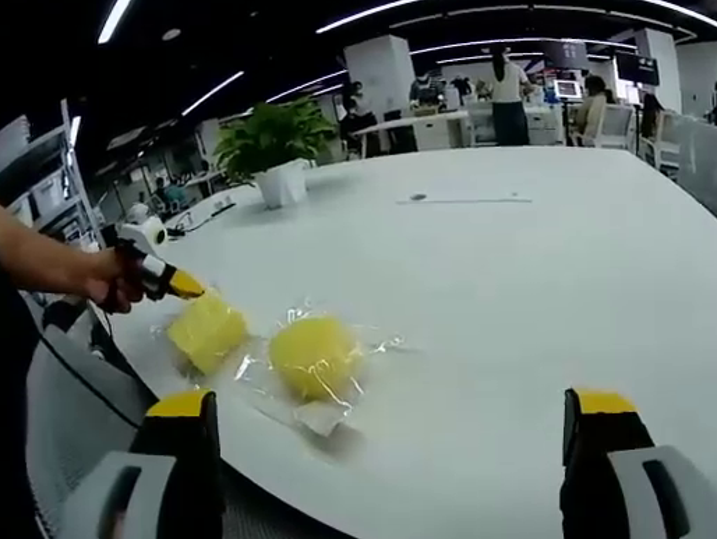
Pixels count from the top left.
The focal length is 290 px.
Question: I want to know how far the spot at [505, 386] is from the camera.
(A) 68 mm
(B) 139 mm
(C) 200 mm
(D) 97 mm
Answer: C

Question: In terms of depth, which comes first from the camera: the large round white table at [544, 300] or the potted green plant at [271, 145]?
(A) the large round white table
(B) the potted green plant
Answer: A

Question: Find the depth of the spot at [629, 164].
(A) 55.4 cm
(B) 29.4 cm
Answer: A

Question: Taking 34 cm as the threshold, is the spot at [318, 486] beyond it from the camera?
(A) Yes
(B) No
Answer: B

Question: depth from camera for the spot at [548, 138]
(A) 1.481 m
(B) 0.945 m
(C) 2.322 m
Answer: C

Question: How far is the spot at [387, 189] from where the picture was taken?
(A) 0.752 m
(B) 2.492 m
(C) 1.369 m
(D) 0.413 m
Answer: A

